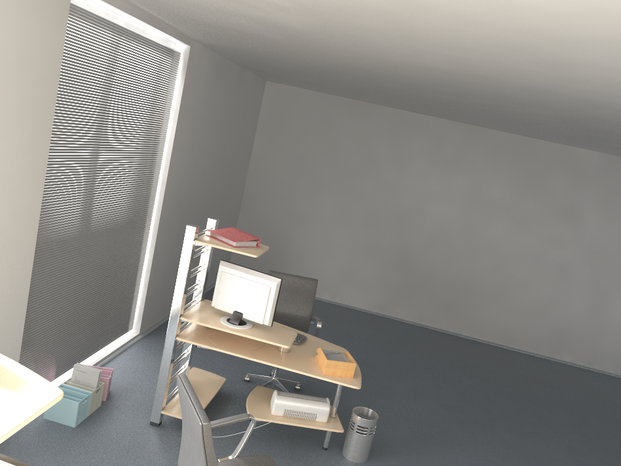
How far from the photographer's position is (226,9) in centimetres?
350

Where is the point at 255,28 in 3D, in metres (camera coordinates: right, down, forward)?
(-0.37, -1.39, 3.97)

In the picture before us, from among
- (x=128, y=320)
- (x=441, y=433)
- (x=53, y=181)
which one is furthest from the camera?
(x=128, y=320)

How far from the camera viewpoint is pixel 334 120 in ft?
27.6

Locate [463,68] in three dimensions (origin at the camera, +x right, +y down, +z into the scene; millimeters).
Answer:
(976, -1049, 3710)

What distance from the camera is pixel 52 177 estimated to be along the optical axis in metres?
3.88

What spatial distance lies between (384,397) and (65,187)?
361cm

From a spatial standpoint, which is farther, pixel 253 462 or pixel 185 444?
pixel 253 462

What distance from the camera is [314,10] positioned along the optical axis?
2.99 metres

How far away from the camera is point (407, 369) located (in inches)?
264

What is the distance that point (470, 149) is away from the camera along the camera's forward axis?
8.17 m

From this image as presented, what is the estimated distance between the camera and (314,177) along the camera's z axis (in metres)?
8.56

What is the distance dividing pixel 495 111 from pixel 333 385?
3.18 m

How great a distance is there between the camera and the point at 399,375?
21.3 ft

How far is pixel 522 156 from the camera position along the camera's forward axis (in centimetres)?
808

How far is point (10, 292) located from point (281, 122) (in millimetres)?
5488

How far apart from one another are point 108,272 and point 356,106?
4613 mm

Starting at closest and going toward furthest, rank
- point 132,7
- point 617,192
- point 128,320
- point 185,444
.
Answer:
1. point 185,444
2. point 132,7
3. point 128,320
4. point 617,192

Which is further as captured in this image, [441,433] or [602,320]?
[602,320]

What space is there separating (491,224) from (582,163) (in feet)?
4.77

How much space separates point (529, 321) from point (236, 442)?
17.8ft

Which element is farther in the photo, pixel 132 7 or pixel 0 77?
pixel 132 7

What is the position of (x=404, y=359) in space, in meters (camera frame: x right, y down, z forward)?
(1.14, 1.53, 7.03)
